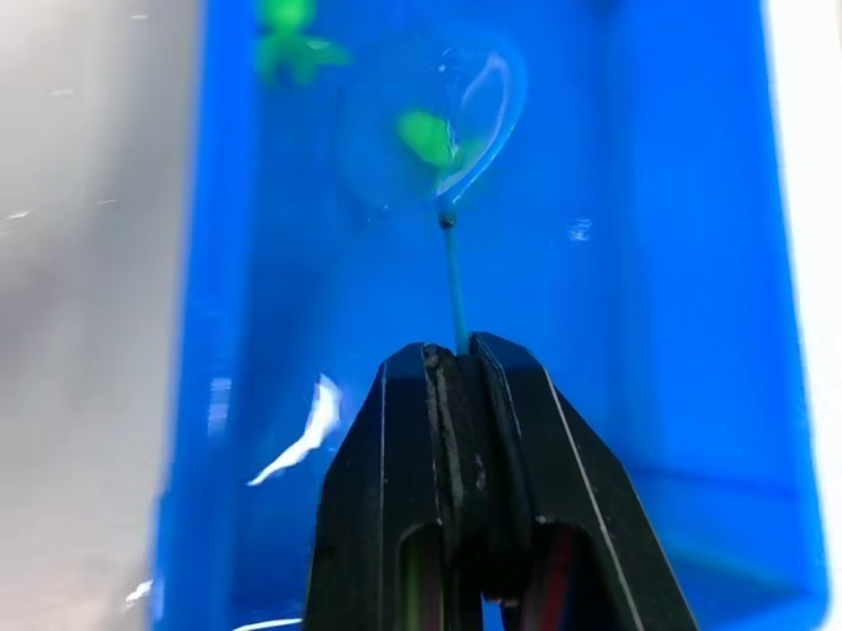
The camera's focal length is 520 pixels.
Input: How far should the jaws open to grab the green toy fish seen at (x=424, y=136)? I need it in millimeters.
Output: 14 millimeters
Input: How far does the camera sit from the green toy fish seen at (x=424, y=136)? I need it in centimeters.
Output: 15.8 centimeters
